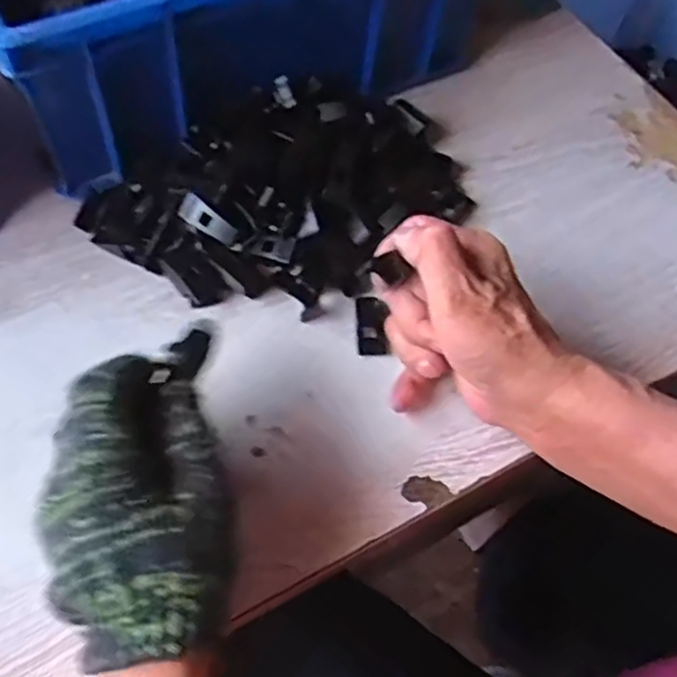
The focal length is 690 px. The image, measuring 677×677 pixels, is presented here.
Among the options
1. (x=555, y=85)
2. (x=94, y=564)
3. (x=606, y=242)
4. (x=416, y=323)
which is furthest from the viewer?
(x=555, y=85)

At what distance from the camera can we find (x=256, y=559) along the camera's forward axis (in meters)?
0.354

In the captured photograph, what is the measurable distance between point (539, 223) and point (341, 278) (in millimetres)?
151

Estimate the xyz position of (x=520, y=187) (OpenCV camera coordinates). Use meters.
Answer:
(0.129, -0.106, 0.511)

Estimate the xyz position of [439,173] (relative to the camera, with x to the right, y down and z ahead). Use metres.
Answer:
(0.070, -0.115, 0.504)

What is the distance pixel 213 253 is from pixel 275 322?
0.062m

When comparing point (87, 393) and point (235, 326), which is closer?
point (87, 393)

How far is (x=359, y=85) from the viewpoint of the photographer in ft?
1.687

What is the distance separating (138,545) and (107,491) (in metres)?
0.026

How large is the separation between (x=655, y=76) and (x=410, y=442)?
67.9 cm

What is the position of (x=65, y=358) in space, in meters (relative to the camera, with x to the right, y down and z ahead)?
(-0.167, 0.013, 0.409)

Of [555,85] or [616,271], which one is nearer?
[616,271]

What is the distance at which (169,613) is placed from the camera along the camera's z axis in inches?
10.84

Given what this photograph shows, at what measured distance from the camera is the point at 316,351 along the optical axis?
16.74 inches

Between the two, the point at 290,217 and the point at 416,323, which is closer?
the point at 416,323

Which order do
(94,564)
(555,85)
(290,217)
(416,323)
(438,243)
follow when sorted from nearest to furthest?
(94,564)
(438,243)
(416,323)
(290,217)
(555,85)

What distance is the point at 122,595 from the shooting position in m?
0.278

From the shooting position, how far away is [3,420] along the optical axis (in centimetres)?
38.6

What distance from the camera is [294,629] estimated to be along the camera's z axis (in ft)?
1.856

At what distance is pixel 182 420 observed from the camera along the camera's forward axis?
0.315 meters

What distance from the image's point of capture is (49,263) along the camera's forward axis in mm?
443

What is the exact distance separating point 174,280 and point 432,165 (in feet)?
0.666

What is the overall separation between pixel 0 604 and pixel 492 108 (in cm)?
47.2
